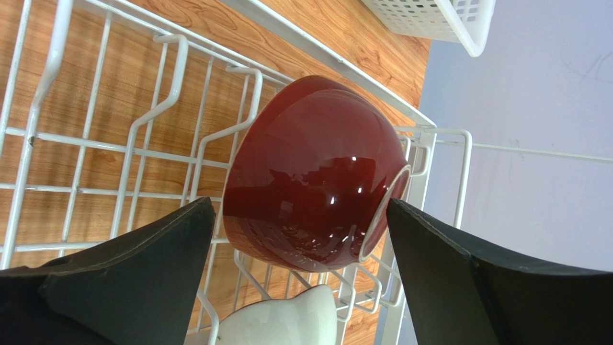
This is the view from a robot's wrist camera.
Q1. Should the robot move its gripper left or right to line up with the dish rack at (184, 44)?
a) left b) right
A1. a) left

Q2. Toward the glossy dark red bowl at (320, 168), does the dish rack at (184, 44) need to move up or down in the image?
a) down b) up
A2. a) down

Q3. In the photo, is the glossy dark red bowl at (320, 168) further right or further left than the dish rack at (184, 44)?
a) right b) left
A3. a) right

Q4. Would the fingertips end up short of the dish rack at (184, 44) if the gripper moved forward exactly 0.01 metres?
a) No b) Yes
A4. b) Yes

